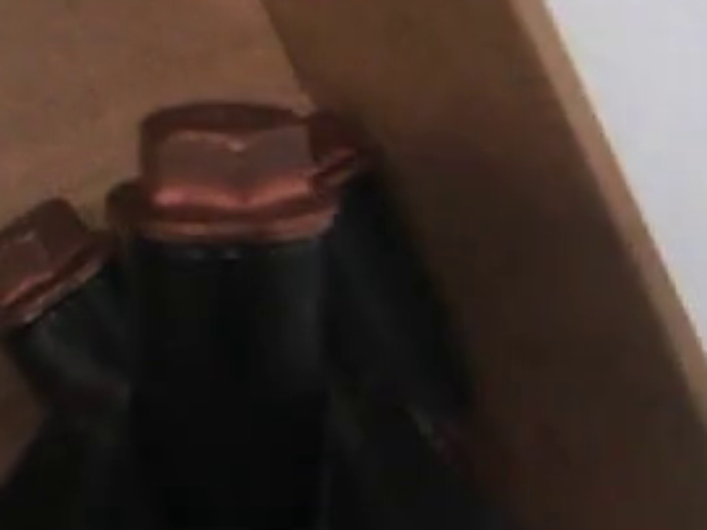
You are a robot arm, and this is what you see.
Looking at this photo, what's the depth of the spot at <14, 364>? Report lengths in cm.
15.1 cm.
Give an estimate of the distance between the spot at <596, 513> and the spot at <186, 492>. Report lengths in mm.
80 mm.
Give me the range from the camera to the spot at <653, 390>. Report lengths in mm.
154 mm.
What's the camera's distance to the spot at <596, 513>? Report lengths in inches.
6.8 in.
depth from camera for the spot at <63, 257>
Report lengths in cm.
15.0 cm.
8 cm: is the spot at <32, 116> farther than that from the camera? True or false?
True.
